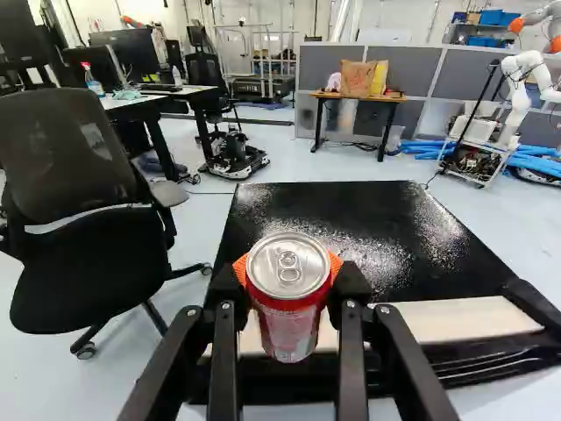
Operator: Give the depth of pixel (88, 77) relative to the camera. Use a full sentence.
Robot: The z-distance from the camera to pixel (88, 77) is 1.54 meters.
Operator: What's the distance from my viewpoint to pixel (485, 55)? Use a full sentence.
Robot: Measured from the camera, pixel (485, 55) is 2.17 meters away.
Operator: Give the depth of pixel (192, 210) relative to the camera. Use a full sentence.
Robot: Relative to the camera, pixel (192, 210) sits at a depth of 1.77 meters.
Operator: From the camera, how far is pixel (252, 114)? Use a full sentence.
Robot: Along the camera's viewing axis, pixel (252, 114) is 4.61 meters out.
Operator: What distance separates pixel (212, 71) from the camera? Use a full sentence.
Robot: The range from the camera to pixel (212, 71) is 2.26 meters.
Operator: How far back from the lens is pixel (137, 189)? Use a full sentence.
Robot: The scene depth at pixel (137, 189) is 0.86 meters.
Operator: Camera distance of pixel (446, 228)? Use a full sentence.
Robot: Looking through the camera, pixel (446, 228) is about 0.40 meters away.
